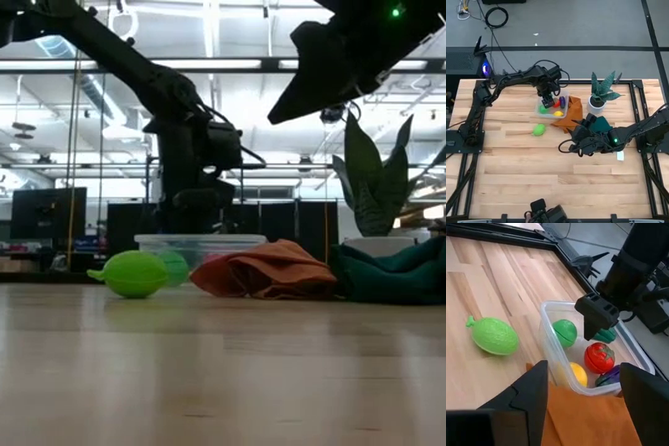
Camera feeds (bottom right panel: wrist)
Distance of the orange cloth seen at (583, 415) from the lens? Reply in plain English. 23.8 cm or so.
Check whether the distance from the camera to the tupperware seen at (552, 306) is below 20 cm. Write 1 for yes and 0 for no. 0
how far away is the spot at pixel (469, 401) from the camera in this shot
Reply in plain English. Somewhere near 25.2 cm.
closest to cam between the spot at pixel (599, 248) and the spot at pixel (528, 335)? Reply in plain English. The spot at pixel (528, 335) is closer to the camera.
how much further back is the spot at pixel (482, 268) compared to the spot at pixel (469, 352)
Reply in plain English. The spot at pixel (482, 268) is farther by 14.0 cm.
